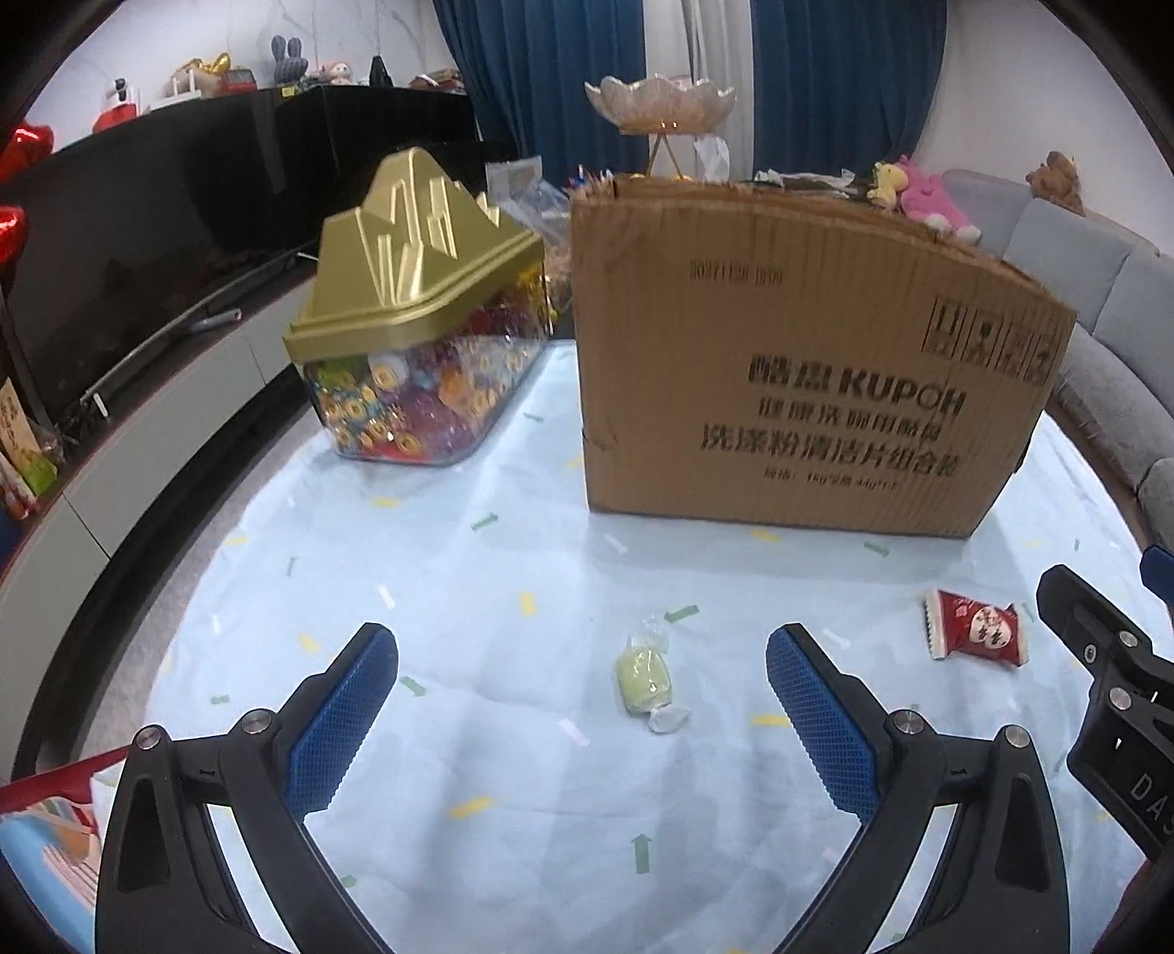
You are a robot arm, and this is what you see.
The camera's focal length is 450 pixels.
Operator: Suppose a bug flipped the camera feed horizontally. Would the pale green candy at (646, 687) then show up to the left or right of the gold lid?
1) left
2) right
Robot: 1
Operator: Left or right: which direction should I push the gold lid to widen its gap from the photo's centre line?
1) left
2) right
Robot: 1
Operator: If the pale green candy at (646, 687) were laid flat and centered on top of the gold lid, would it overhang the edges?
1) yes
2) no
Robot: 2
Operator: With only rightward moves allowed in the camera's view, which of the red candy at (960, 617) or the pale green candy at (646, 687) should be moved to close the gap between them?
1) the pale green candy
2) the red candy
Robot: 1
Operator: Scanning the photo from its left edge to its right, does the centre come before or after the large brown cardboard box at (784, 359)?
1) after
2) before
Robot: 2
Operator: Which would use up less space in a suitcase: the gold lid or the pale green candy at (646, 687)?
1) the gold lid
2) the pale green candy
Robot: 2
